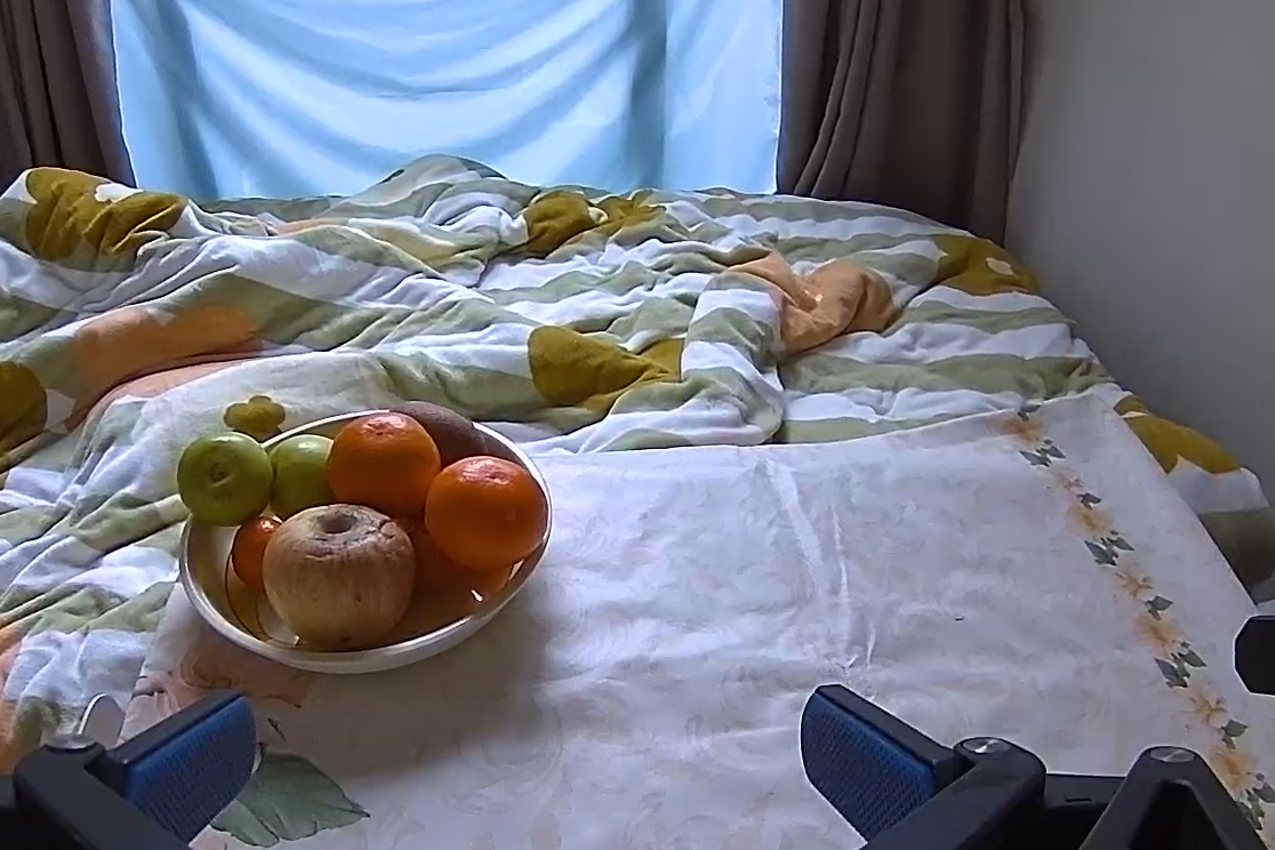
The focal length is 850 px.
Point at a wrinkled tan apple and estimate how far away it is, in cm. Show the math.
Pixel: (342, 574)
Edge pixels: (262, 577), (415, 577)
Size in pixels = 415 - 262 = 153 px
Physical size ~ 7.0 cm
Depth = focal length * physical size / size in pixels = 850 * 7.0 / 153 = 38.9 cm
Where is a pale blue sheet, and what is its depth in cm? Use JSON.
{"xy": [436, 37], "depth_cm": 140.6}
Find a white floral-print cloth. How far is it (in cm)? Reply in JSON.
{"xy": [756, 619], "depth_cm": 41.3}
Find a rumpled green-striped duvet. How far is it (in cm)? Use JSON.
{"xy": [414, 288], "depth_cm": 102.6}
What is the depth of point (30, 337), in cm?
92.8
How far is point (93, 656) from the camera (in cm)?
62.7
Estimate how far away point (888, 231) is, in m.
1.224
